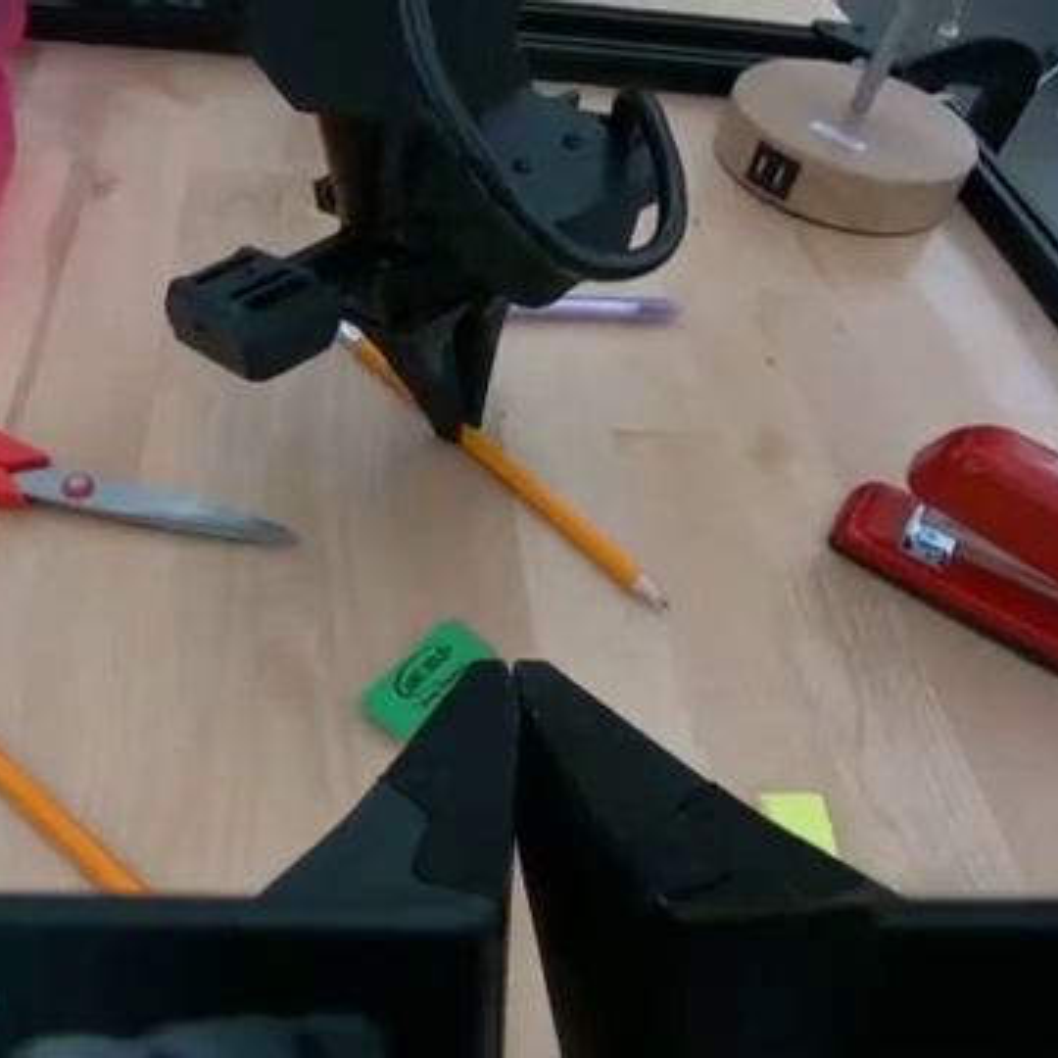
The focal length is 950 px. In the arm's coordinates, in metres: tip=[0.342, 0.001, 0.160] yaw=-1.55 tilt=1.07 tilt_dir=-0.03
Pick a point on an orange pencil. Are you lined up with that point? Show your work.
Orange pencil: pixel (556, 515)
Where the gripper would land if lowered vertically: (388, 1051)
Error right in the image: about 0.059 m
Error up in the image: about 0.181 m
Image right, in the arm's axes = (cos(yaw), sin(yaw)) = (cos(-1.55), sin(-1.55)) = (0.021, -1.000)
Image up, in the arm's axes = (-sin(yaw), cos(yaw)) = (1.000, 0.021)
Move = error right * image right + error up * image up = 0.059 * (0.021, -1.000) + 0.181 * (1.000, 0.021) = (0.182, -0.055) m
Goal = tip + move = (0.342, 0.001) + (0.182, -0.055) = (0.524, -0.054) m
Distance to move = sqrt(0.182^2 + (-0.055)^2) = 0.190 m
Lined up (within 0.02 m)? 0.190 >= 0.02, so no
